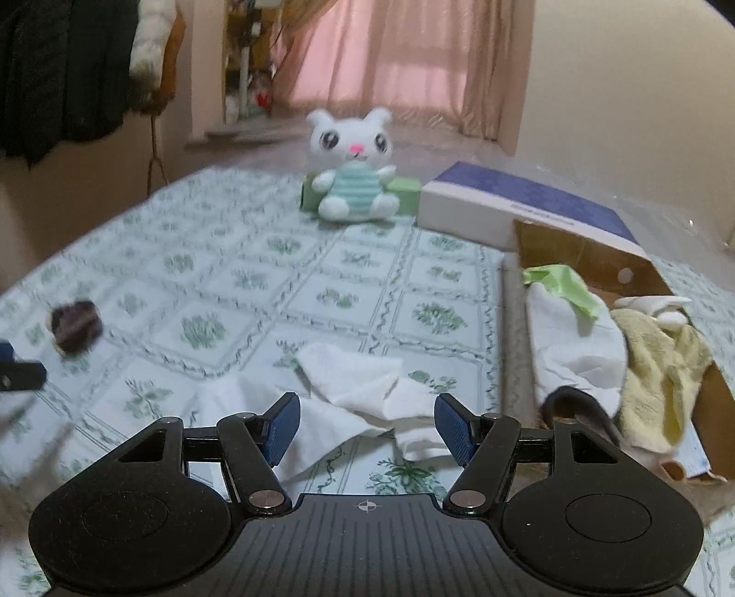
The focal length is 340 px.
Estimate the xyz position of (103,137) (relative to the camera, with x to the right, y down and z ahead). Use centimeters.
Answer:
(-82.5, -56.1, 72.4)

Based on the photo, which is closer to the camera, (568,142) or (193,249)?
(193,249)

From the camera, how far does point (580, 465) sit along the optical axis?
6.5 centimetres

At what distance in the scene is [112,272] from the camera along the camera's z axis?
33.7 cm

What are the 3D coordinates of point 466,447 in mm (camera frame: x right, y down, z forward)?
(33, 43, 104)

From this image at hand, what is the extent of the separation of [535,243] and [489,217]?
3.02 inches

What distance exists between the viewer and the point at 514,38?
1.105m

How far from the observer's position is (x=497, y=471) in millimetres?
71

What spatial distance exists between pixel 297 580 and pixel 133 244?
1.600ft

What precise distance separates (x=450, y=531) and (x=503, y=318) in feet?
0.987

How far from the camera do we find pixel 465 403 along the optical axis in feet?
0.788

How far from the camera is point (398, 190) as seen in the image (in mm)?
501

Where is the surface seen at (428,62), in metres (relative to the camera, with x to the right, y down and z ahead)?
(0.346, -1.438, 1.529)

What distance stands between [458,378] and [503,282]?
17.6cm

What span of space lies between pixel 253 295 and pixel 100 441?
199 millimetres

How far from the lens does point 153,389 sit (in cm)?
22.1

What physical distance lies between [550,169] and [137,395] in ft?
4.423

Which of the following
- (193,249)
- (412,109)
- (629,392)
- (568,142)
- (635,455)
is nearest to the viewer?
(635,455)

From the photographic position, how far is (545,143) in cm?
103.8

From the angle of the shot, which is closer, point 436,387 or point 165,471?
point 165,471

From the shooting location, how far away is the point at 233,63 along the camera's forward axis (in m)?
1.342

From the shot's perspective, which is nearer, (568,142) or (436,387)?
(436,387)

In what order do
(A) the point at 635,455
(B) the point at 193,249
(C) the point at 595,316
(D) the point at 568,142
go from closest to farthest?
(A) the point at 635,455
(C) the point at 595,316
(B) the point at 193,249
(D) the point at 568,142
